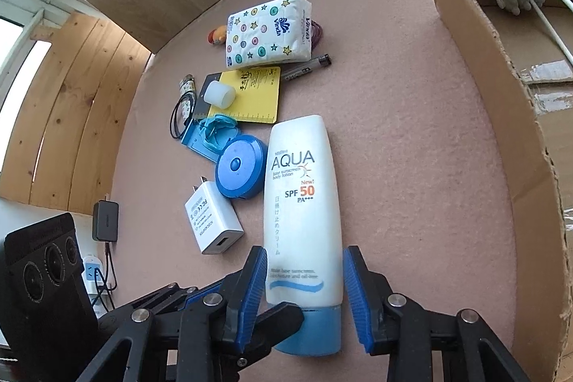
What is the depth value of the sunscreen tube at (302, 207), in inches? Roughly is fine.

Close to 5 in.

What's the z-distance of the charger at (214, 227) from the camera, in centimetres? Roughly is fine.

Maybe 17 cm.

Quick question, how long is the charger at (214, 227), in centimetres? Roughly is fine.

It's 5 cm long.

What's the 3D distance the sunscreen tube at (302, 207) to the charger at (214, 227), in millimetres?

Roughly 75 mm in a straight line.

